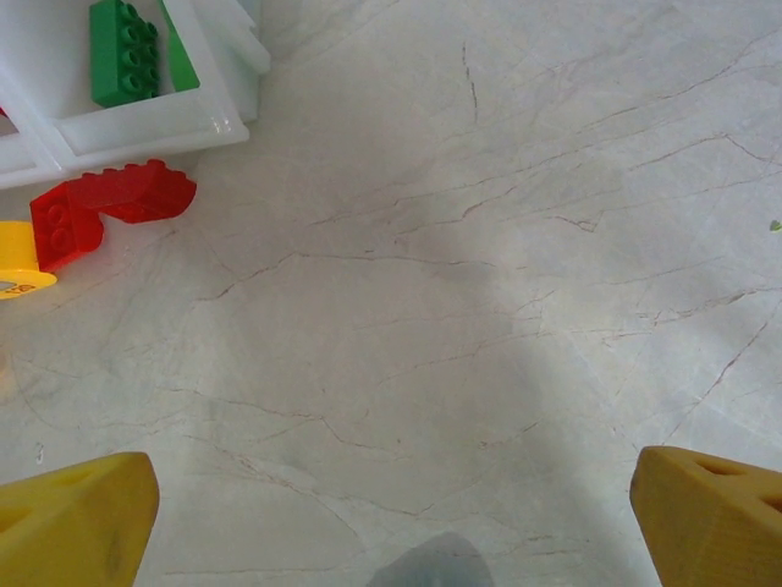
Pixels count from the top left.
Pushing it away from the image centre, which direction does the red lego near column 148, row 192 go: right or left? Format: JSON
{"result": "left"}
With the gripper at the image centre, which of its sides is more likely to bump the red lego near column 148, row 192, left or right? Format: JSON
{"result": "left"}
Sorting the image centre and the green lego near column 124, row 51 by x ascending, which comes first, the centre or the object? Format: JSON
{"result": "the object"}
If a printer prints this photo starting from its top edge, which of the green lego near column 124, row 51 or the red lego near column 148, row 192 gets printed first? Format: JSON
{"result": "the green lego"}
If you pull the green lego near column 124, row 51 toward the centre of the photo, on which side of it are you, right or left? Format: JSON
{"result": "right"}
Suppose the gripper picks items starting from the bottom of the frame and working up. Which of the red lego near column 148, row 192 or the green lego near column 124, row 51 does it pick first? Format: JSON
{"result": "the red lego"}
